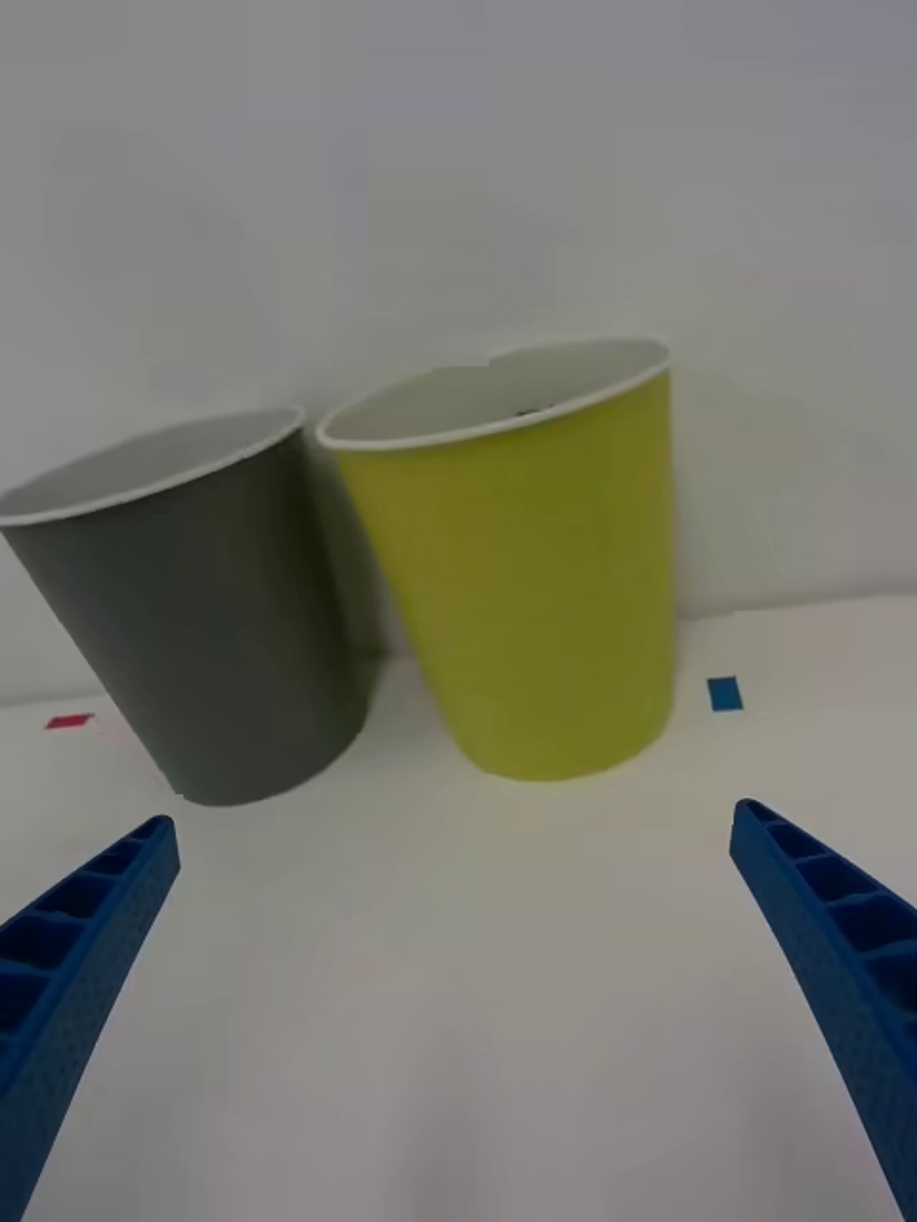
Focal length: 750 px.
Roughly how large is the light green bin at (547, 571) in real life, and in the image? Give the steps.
True size ~ 27.9 cm
Edges: (486, 362), (550, 779)
Size in the image = sqrt((550 - 486)**2 + (779 - 362)**2) = 422 px
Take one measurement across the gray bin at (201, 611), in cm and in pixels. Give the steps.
True size ~ 28.1 cm
Edges: (139, 437), (262, 798)
Size in the image = sqrt((262 - 139)**2 + (798 - 437)**2) = 381 px
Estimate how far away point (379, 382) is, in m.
0.522
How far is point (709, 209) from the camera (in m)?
0.443
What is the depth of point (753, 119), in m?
0.417
